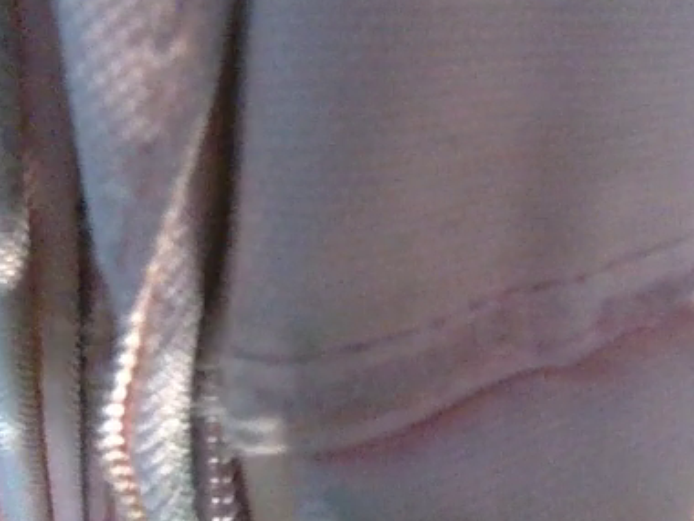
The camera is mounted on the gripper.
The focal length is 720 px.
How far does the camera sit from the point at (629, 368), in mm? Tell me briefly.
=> Approximately 64 millimeters.
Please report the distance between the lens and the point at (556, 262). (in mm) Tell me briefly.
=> 61 millimeters or so.
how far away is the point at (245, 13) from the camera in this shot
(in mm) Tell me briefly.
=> Maybe 49 millimeters.
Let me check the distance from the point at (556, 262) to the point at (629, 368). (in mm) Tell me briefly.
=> About 13 millimeters apart.
